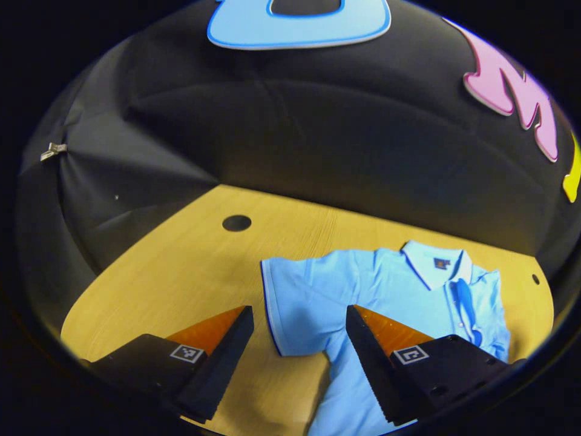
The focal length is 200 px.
From the viewpoint of this photo, the point at (x=266, y=270) is 24.5 cm away.
The distance between the lens and the point at (x=330, y=233) is 33.6 cm.
From the viewpoint of this photo, the point at (x=207, y=277) is 23.7 cm away.
The distance from the camera to the point at (x=431, y=159) is 23.1 cm.
The vector from the point at (x=431, y=159) to the point at (x=266, y=270) has a length of 30.6 cm.
Between the point at (x=419, y=156) and the point at (x=235, y=336), the lens is nearest to the point at (x=235, y=336).
